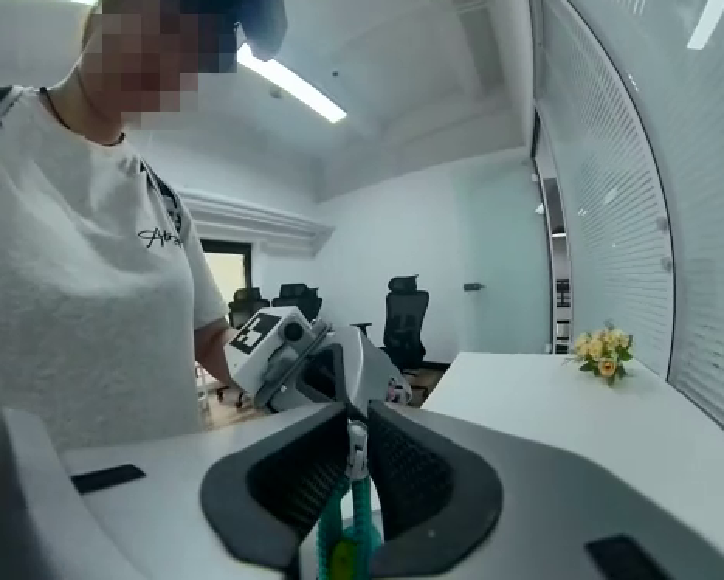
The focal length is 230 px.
### What is the depth value of pixel (399, 168) (m)? Answer in a sentence.
Its depth is about 2.74 meters.

### Please compare pixel (482, 152) and pixel (268, 149) and say which is nearer to the camera. Tell me briefly.
Closer: pixel (482, 152)

### Calculate the distance from pixel (482, 152) to pixel (241, 402). [m] Tell me briefly.
Best guess: 3.70 meters.

### Looking at this photo, what's the depth of pixel (270, 213) (m)? Tell me briefly.
2.48 meters.

